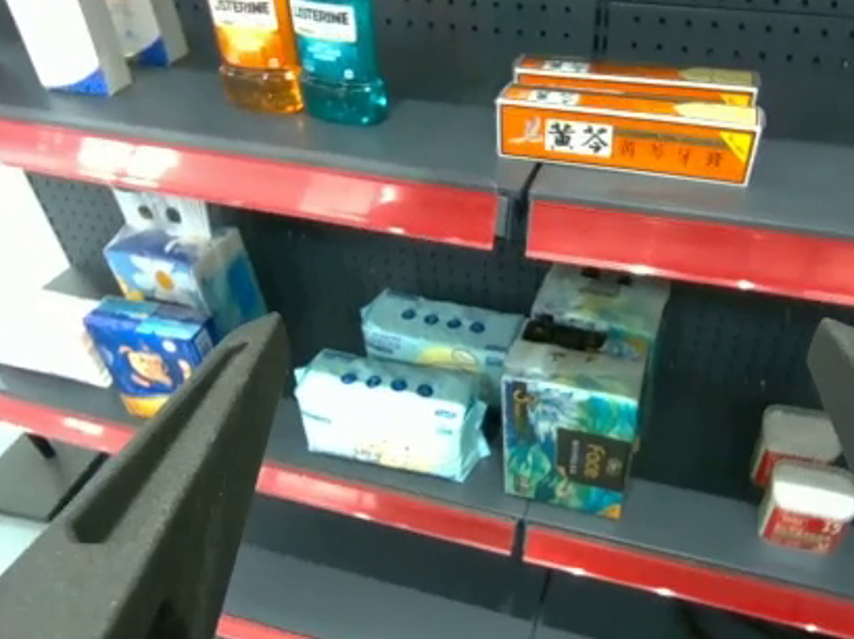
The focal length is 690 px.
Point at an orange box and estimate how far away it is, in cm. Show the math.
Location: (608, 130)
Edges: (498, 116), (757, 147)
Span in pixels = √((757 − 498)² + (147 − 116)²) = 261 px
Real span ≈ 18.5 cm
Depth = focal length × real span ÷ span in pixels = 690 × 18.5 ÷ 261 = 48.9 cm
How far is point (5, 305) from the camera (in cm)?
85.8
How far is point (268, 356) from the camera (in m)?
0.12
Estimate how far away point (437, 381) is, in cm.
76.0
